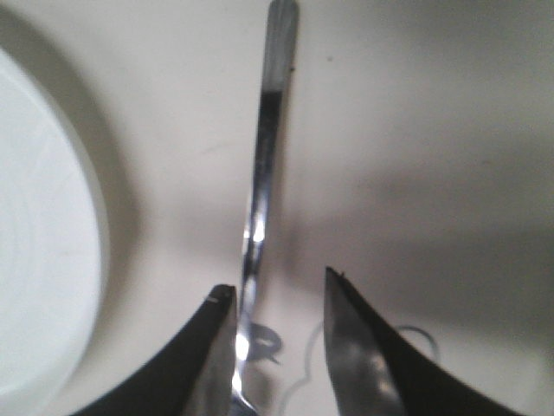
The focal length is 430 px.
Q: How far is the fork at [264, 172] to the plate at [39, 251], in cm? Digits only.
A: 9.8
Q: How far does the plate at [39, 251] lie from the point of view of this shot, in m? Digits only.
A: 0.173
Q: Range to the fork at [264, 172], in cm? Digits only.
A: 15.4
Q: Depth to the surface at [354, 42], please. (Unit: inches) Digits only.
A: 5.6
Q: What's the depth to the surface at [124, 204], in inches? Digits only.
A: 6.5
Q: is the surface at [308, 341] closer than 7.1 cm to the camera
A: No
